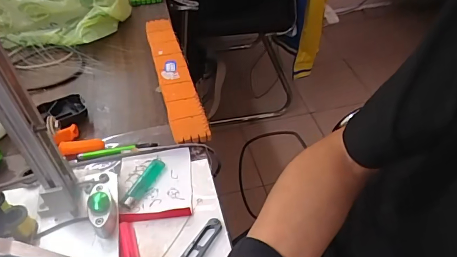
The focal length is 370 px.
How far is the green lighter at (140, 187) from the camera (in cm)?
49.1
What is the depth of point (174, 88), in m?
0.648
